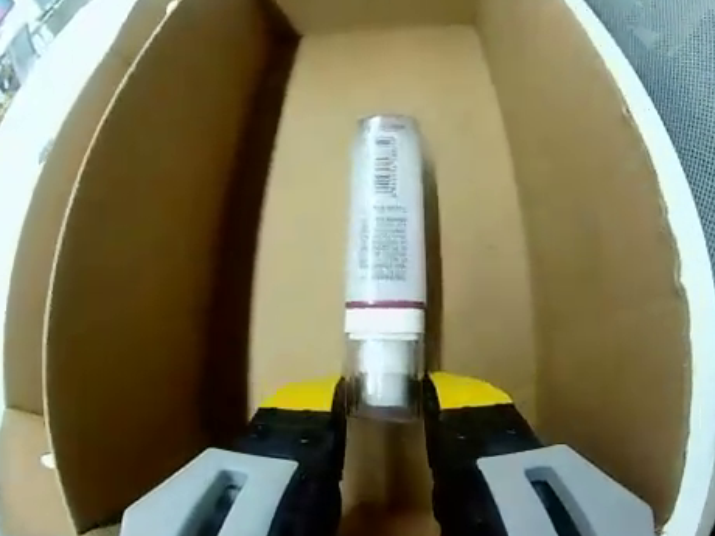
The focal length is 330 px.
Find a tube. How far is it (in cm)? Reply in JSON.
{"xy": [384, 268], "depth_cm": 11.4}
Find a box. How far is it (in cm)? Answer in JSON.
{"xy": [195, 299], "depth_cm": 12.1}
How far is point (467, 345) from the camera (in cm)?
12.7
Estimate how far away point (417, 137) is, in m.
0.14
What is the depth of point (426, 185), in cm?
15.4
